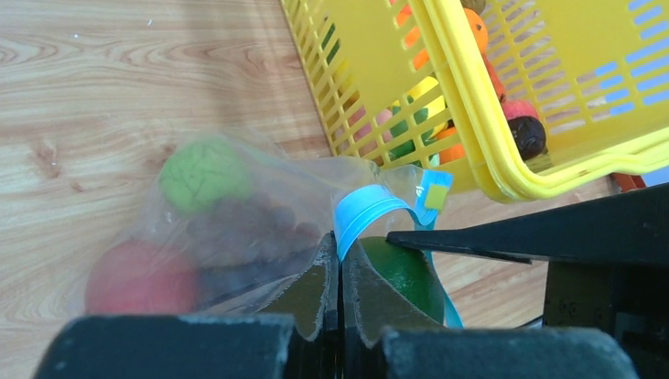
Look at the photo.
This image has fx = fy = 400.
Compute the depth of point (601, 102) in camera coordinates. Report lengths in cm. 41.2 cm
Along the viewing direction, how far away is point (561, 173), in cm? 20.3 cm
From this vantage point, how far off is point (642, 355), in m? 0.118 m
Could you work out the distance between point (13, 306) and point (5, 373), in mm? 46 mm
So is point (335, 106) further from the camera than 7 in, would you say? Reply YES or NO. YES
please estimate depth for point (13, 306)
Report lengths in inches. 11.6 in
